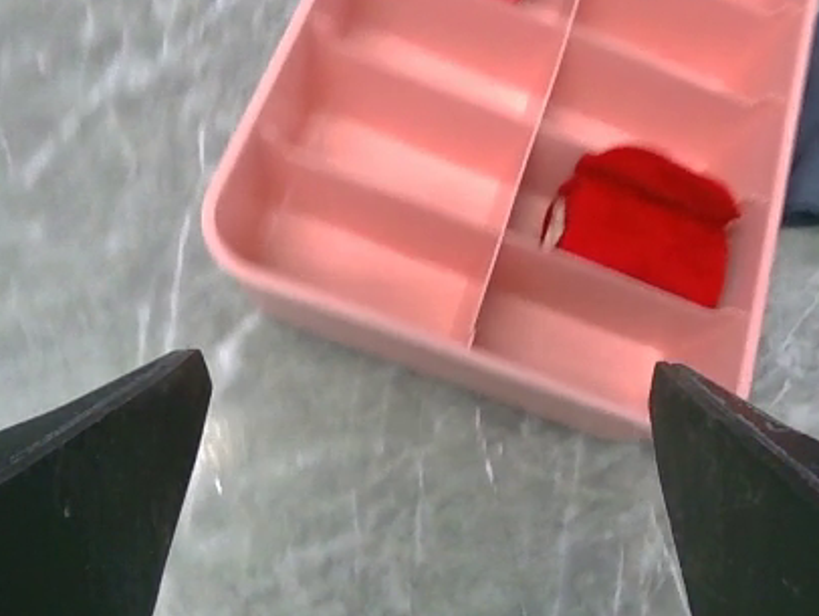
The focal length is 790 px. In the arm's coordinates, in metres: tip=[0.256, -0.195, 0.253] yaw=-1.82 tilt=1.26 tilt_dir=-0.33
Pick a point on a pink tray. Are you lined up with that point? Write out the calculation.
Pink tray: pixel (424, 110)
Spot straight below the gripper: (329, 497)
Gap right in the picture ≈ 0.030 m
Gap up in the picture ≈ 0.179 m
Picture right, in the arm's axes = (cos(yaw), sin(yaw)) = (cos(-1.82), sin(-1.82)) = (-0.247, -0.969)
Picture up, in the arm's axes = (-sin(yaw), cos(yaw)) = (0.969, -0.247)
Move = gap right · picture right + gap up · picture up = 0.030 · (-0.247, -0.969) + 0.179 · (0.969, -0.247) = (0.166, -0.073) m
Goal = tip + move = (0.256, -0.195) + (0.166, -0.073) = (0.422, -0.268) m
Distance to move = √(0.166² + (-0.073)²) = 0.181 m
Lined up (within 0.02 m)? 0.181 ≥ 0.02, so no
